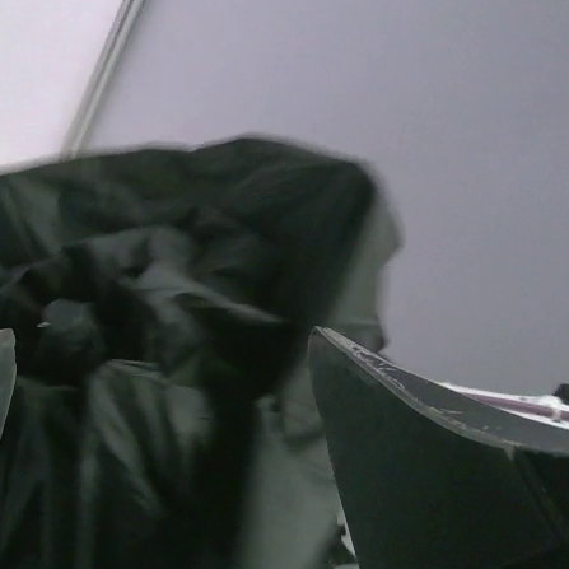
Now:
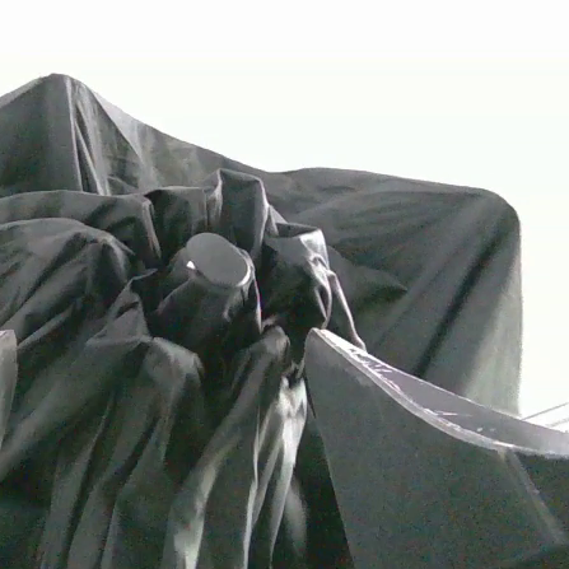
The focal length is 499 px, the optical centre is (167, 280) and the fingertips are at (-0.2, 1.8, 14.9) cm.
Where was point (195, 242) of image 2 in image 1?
[50, 307]
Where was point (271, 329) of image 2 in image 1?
[108, 355]
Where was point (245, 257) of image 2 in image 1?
[84, 309]
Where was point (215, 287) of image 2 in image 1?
[65, 335]
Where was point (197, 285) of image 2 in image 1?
[53, 336]
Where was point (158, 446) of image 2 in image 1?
[40, 451]
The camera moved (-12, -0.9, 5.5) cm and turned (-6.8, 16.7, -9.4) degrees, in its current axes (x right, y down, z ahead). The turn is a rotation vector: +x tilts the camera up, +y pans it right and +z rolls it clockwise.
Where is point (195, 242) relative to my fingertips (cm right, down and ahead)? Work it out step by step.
In image 1: (50, 307)
Lens distortion: small
Without the rotation = (50, 307) rotated by (6.8, -16.7, 9.4) degrees = (-118, 212)
Disparity in x = -118 - 195 = -313 px
Pixels from centre = -118 - 167 = -285 px
Depth = (focal length * move right - pixels from centre * move ahead) / disparity = (499 * (-12) - (-285) * 5.5) / (-313) = (-5988 - (-1567.5)) / (-313) = -4420.5 / (-313) = 14.1 cm
Right of the camera = (x - centre x) * depth / focal length = (195 - 167) * 14.1 / 499 = 0.8 cm
Down from the camera = (y - centre y) * depth / focal length = (242 - 280) * 14.1 / 499 = -1.1 cm
From the fingertips = (right, down, depth) - fingertips = (0.8, -1.1, 14.1) - (-0.2, 1.8, 14.9) = (1.0, -2.9, -0.8) cm
Between the fingers? no
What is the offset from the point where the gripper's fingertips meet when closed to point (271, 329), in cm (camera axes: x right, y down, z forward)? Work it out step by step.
In image 1: (108, 355)
Lens distortion: small
Without the rotation = (108, 355) rotated by (6.8, -16.7, 9.4) degrees = (-55, 275)
Disparity in x = -55 - 271 = -326 px
Pixels from centre = -55 - 167 = -222 px
Depth = (focal length * move right - pixels from centre * move ahead) / disparity = (499 * (-12) - (-222) * 5.5) / (-326) = (-5988 - (-1221)) / (-326) = -4767 / (-326) = 14.6 cm
Right of the camera = (x - centre x) * depth / focal length = (271 - 167) * 14.6 / 499 = 3.0 cm
Down from the camera = (y - centre y) * depth / focal length = (329 - 280) * 14.6 / 499 = 1.4 cm
From the fingertips = (right, down, depth) - fingertips = (3.0, 1.4, 14.6) - (-0.2, 1.8, 14.9) = (3.2, -0.4, -0.3) cm
Between the fingers? maybe
